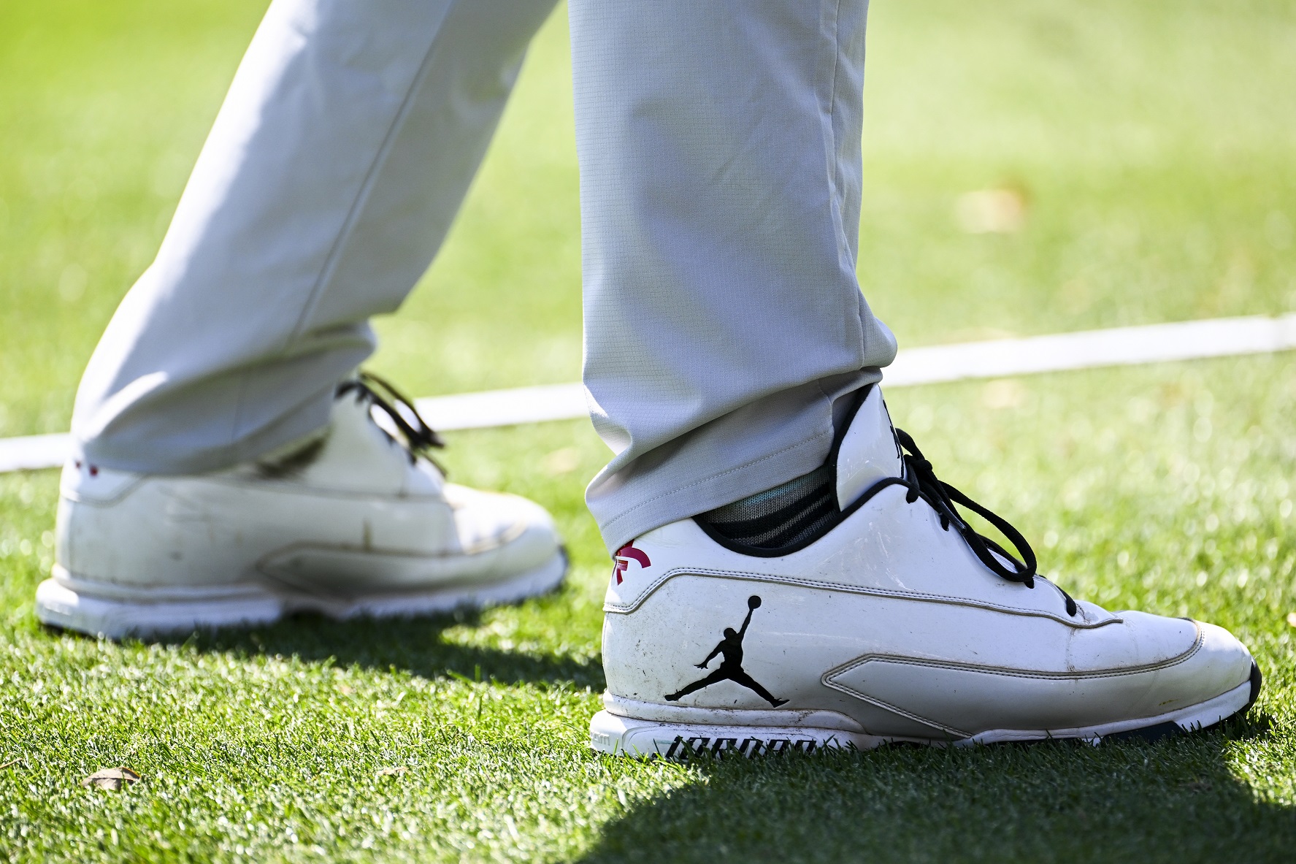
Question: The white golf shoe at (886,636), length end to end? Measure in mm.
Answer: 282 mm

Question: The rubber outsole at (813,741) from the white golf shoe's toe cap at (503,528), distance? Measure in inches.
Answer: 13.7 in

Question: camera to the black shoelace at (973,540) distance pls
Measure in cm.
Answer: 81.8 cm

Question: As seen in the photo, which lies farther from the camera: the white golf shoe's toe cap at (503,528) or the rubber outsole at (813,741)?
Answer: the white golf shoe's toe cap

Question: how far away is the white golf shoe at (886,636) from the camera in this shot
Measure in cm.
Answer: 79.7 cm

